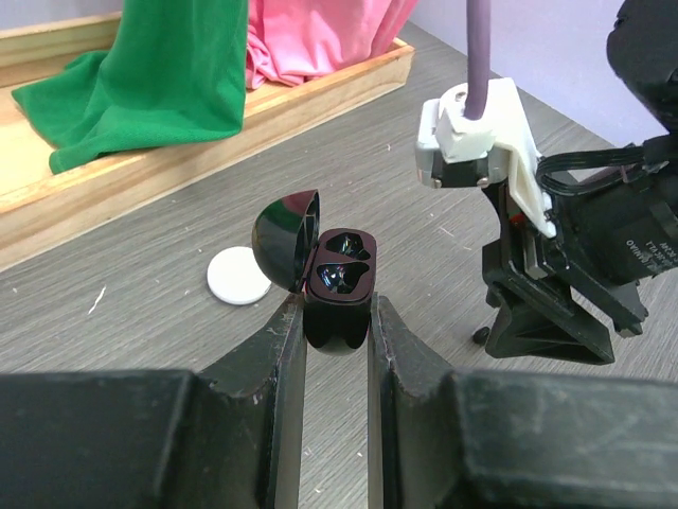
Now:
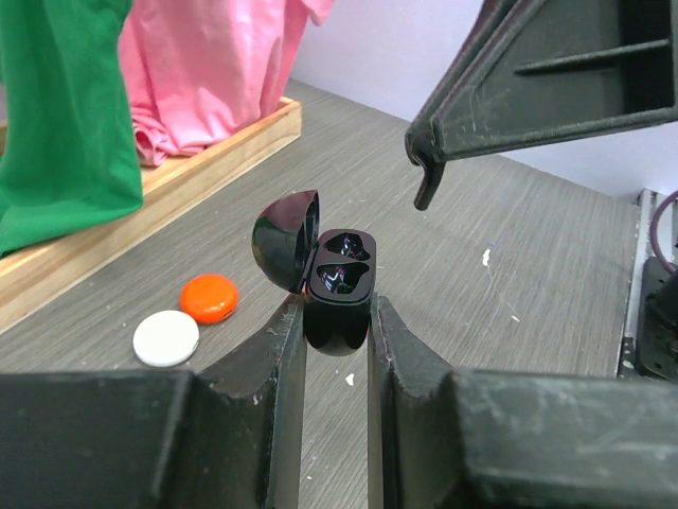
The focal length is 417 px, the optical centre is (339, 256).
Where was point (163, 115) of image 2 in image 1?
[268, 34]
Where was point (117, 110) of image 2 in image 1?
[237, 23]
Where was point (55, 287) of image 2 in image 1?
[140, 197]
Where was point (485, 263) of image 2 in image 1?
hidden
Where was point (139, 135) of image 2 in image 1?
[246, 53]
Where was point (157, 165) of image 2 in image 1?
[254, 89]
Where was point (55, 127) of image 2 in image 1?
[168, 29]
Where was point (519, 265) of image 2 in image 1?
hidden
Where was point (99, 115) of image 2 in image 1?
[218, 23]
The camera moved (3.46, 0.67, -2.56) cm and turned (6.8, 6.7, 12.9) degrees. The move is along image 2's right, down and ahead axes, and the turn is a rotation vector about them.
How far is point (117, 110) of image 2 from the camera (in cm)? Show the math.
Same point in image 1: (237, 23)
Lens distortion: small
Without the rotation = (237, 23) rotated by (-6.8, -6.7, -12.9) degrees = (147, 109)
Parallax in x = 147 - 117 = 30 px
Pixels from centre = 147 - 339 = -192 px
Depth = (focal length × move right - pixels from centre × move ahead) / parallax = (417 × 3.46 - (-192) × (-2.56)) / 30 = (1442.82 - 491.52) / 30 = 951.3 / 30 = 31.7 cm
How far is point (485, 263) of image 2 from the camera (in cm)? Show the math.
Same point in image 1: hidden, so can't triangulate
Estimated depth ≈ 47.0 cm
